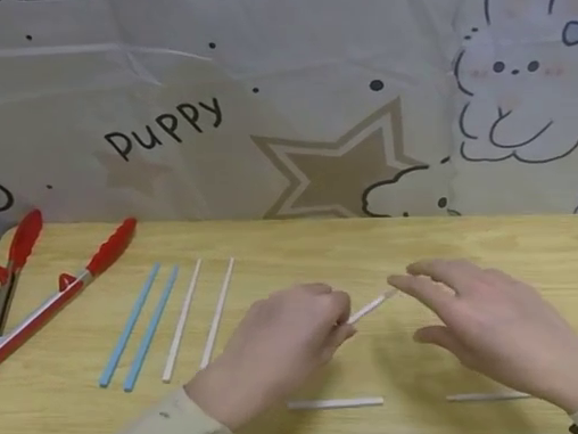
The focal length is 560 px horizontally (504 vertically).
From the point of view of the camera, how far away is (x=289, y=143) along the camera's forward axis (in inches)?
24.03

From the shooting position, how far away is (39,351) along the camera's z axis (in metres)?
0.60

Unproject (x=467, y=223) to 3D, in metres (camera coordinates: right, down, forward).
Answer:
(0.222, 0.009, 0.680)

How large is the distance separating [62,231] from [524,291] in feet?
1.85

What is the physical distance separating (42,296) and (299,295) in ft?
1.18

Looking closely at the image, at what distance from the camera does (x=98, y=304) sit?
0.63m

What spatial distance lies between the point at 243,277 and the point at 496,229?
1.022 ft

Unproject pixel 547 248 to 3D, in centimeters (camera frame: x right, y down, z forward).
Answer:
(30.1, 4.1, 63.5)

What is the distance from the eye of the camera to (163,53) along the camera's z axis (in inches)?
21.19

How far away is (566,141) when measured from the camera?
1.961 feet

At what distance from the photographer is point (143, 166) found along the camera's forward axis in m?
0.65

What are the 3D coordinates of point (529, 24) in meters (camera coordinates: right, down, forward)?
(0.225, -0.200, 0.510)

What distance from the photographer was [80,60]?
55.5 cm

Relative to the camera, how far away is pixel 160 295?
0.63 m

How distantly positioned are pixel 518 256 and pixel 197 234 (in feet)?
1.26

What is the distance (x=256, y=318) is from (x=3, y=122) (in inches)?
15.91

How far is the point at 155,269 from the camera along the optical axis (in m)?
0.66
